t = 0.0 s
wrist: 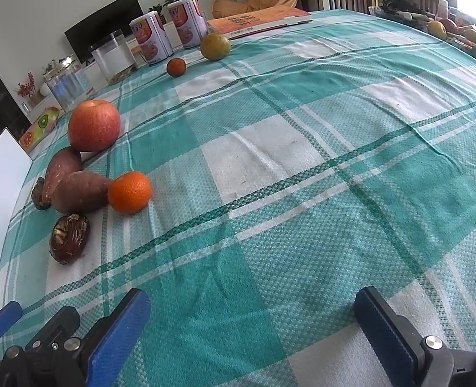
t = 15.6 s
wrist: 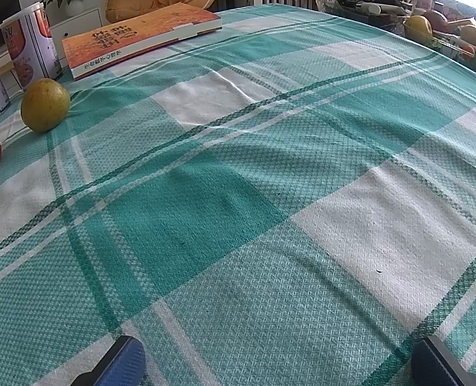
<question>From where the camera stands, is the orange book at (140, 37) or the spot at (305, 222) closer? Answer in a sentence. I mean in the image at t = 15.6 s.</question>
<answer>The spot at (305, 222) is closest.</answer>
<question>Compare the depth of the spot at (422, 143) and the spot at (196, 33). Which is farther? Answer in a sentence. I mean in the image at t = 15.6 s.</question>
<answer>The spot at (196, 33) sits farther back.</answer>
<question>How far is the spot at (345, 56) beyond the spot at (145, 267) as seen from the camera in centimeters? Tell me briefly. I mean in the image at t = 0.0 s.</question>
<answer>About 13.1 centimetres.</answer>
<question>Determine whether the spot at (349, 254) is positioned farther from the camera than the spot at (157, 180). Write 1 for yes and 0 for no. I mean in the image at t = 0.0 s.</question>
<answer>0</answer>
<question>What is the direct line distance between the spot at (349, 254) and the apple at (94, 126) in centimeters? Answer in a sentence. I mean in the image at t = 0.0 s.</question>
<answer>I get 26.6 centimetres.</answer>
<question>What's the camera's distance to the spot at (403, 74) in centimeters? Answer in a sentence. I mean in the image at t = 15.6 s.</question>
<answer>It's about 26.6 centimetres away.</answer>
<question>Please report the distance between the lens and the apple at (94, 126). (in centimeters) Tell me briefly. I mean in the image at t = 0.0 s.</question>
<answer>About 23.2 centimetres from the camera.</answer>
